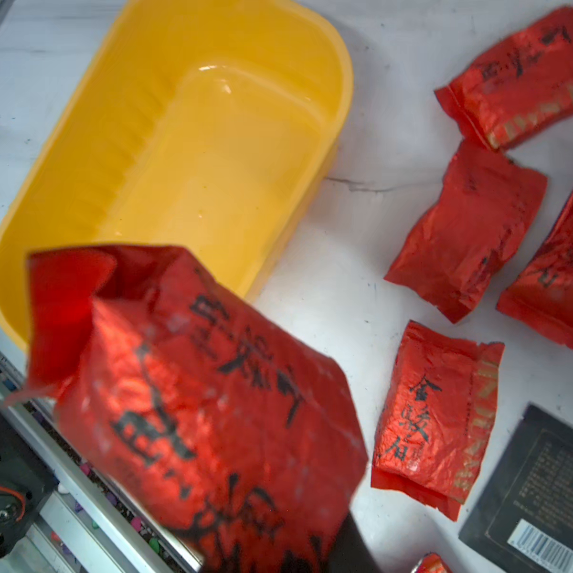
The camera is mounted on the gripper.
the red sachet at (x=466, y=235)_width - 5 cm.
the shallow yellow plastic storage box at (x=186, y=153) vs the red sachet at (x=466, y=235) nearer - The red sachet.
